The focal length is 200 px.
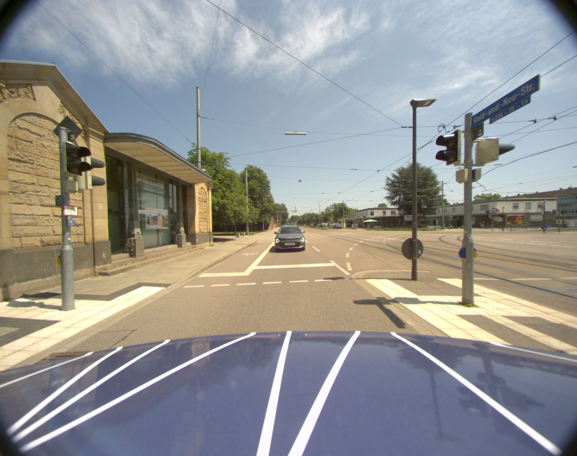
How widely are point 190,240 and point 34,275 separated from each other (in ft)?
26.3

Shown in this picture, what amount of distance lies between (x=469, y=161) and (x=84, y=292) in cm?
887

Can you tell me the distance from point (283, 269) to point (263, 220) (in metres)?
42.4

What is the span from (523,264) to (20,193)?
15.0 meters

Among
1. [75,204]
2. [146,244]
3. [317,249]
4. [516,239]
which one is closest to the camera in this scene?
[75,204]

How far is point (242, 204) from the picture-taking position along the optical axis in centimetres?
2196

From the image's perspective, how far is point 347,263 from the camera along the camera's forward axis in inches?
309

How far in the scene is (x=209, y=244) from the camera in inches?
586

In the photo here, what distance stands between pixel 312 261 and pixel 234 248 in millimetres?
7966

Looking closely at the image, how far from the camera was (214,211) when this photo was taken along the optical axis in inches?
740

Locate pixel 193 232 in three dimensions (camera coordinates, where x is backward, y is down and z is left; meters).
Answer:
(-12.57, 0.14, 5.98)

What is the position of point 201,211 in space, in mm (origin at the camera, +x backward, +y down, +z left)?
(-13817, -1284, 5994)

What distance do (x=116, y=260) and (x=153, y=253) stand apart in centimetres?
195

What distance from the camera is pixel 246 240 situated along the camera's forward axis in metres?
22.0

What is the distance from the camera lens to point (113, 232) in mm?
8034

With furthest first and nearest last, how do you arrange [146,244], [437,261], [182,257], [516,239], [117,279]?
[516,239]
[182,257]
[146,244]
[437,261]
[117,279]

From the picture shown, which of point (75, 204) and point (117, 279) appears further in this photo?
point (117, 279)

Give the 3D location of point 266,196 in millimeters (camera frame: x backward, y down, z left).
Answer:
(-47357, -7875, 5401)

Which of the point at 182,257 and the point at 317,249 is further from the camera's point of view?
the point at 317,249

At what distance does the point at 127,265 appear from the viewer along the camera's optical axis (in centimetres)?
722

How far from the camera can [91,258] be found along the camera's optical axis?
5883mm

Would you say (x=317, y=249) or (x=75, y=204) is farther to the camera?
(x=317, y=249)

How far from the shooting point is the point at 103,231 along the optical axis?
20.6ft
